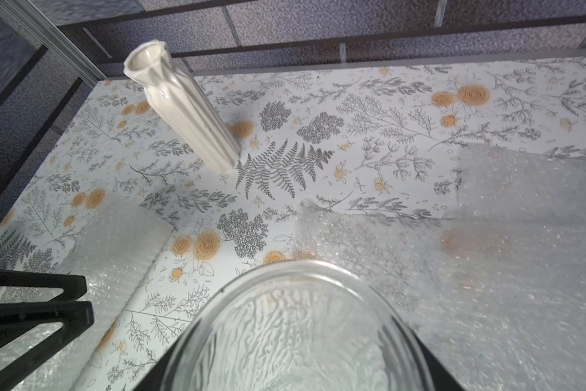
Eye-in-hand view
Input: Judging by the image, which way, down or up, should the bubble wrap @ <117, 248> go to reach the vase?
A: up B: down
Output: A: up
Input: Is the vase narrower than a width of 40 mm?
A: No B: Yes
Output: A: No
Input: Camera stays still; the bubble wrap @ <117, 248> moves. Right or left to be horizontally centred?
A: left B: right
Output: B: right
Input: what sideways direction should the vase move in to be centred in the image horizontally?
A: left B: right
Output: B: right
